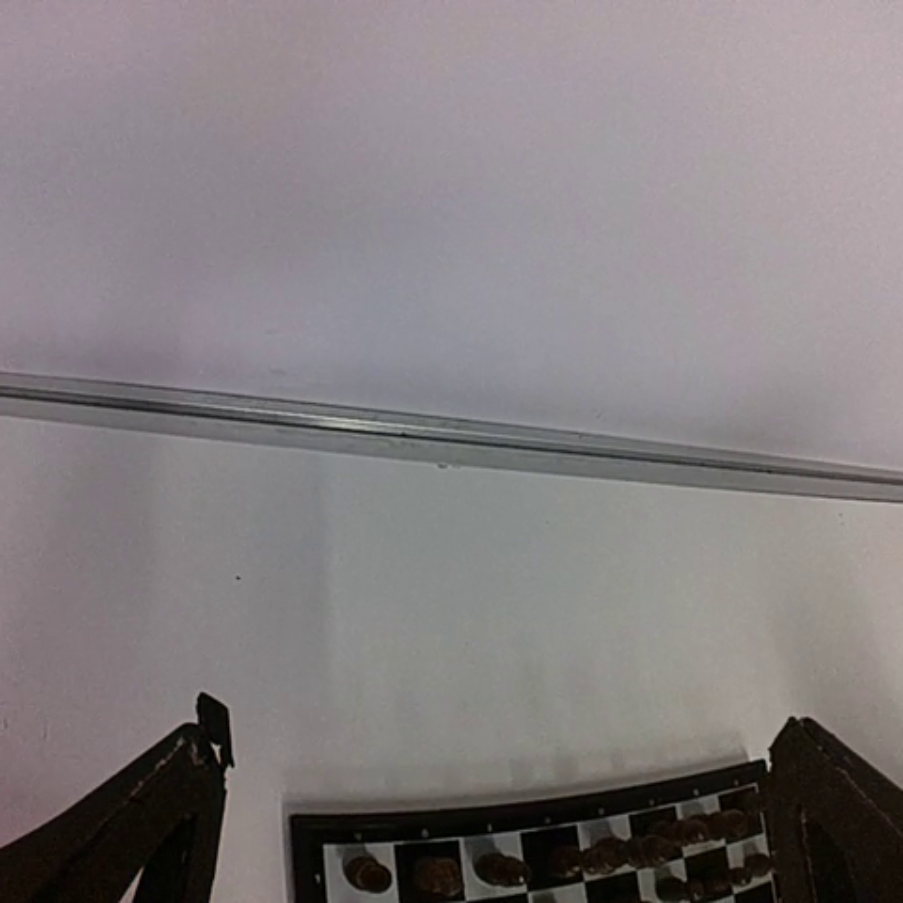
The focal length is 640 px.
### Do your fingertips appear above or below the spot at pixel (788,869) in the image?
Above.

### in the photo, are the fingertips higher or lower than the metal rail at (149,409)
Lower.

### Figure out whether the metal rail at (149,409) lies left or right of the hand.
Left.

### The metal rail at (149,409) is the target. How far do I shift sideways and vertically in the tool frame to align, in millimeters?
219 millimeters left; 49 millimeters down.

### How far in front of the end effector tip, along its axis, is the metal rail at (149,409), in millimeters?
273 millimeters.

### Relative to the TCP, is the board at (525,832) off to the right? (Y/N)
Y.

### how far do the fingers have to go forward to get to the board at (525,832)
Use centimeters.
10.5 centimeters.

